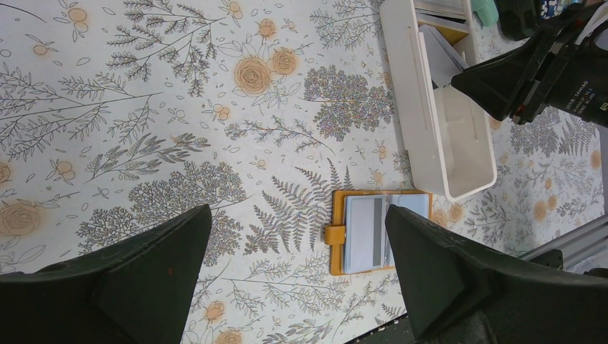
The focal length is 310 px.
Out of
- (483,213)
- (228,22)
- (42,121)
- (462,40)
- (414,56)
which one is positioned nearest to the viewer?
(42,121)

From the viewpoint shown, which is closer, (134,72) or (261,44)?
(134,72)

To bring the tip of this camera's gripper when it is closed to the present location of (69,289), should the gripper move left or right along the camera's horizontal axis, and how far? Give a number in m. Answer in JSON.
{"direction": "left", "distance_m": 0.044}

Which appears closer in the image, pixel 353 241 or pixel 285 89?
pixel 285 89

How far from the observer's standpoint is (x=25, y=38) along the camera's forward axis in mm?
248

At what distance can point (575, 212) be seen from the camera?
0.606 meters

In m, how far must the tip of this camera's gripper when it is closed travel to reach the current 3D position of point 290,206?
0.201

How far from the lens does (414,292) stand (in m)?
0.116

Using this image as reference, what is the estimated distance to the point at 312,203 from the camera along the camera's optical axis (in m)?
0.361

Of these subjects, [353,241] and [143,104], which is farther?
[353,241]

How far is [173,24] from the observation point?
11.54 inches

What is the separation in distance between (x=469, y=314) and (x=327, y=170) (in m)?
0.293

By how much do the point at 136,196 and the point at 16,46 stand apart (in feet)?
0.488

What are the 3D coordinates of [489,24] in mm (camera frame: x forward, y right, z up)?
(464, 280, 229)

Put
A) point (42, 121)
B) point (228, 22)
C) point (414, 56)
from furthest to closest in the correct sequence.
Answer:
point (414, 56)
point (228, 22)
point (42, 121)

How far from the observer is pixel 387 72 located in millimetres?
401

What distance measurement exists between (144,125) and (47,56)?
0.294 ft

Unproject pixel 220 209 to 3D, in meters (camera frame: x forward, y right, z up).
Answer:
(0.316, -0.087, -0.035)

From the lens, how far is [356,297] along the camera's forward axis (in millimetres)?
391

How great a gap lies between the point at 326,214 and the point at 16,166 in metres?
0.292

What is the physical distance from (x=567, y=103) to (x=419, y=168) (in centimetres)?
16.2

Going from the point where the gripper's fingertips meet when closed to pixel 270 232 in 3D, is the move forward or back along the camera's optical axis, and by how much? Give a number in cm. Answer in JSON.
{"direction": "forward", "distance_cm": 19.1}

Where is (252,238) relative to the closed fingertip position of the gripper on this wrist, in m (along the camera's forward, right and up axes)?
(0.182, -0.055, -0.049)

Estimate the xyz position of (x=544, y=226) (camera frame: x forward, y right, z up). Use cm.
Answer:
(56.3, 44.2, -9.4)

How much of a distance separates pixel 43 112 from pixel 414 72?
14.53 inches

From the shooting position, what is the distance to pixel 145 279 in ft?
0.286

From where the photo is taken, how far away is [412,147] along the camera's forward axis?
0.401m
